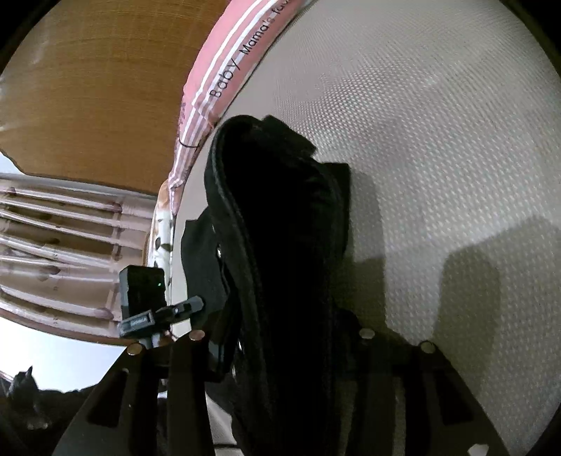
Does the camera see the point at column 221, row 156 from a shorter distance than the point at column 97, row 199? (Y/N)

Y.

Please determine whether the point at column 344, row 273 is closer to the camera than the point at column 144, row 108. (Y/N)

Y.

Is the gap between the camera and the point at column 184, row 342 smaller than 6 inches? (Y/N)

Y.

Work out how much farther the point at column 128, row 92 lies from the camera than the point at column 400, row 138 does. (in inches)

13.8 inches.

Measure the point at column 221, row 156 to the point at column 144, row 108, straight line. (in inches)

28.9 inches.

